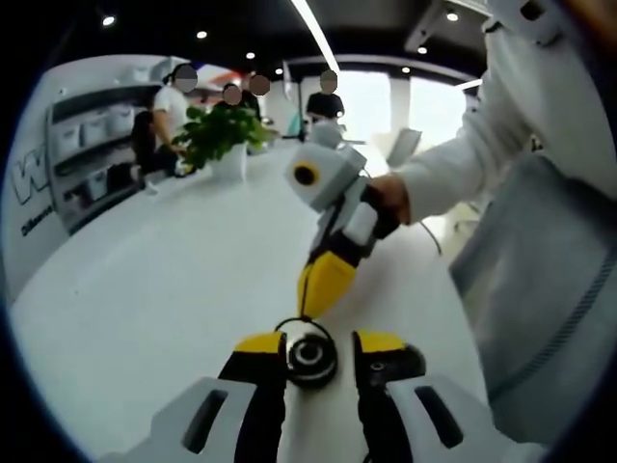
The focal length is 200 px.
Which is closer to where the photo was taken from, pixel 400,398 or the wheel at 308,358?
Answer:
pixel 400,398
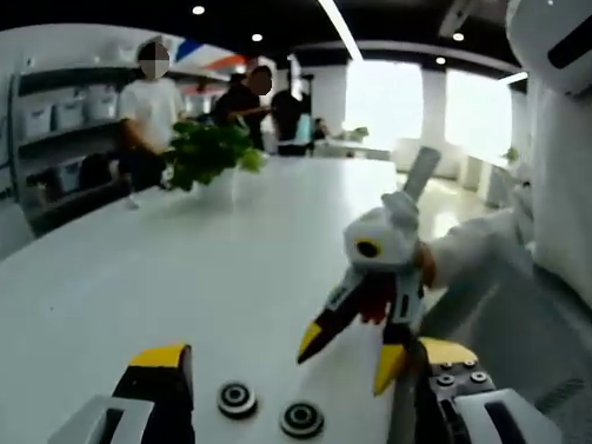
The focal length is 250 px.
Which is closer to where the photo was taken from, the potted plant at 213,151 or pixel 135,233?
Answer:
pixel 135,233
